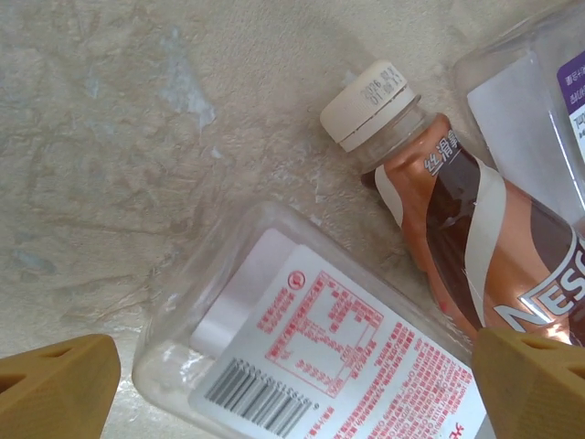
What is the distance between the camera and the red-print bottle located at 311,358?
[A] 0.048m
[B] 0.098m
[C] 0.198m
B
please estimate depth for the spot at pixel 398,48
[A] 0.071m
[B] 0.153m
B
Please tell me the depth of the spot at pixel 101,245 as seen from the camera.
[A] 0.122m
[B] 0.058m
A
Could you tell me how far apart the red-print bottle located at 311,358 and the spot at pixel 554,87 really are?
[A] 0.280m
[B] 0.128m
[C] 0.087m
[D] 0.190m
B
Which of the spot at pixel 150,234 and the spot at pixel 295,247 is at the front, depth-wise?
[A] the spot at pixel 150,234
[B] the spot at pixel 295,247
B
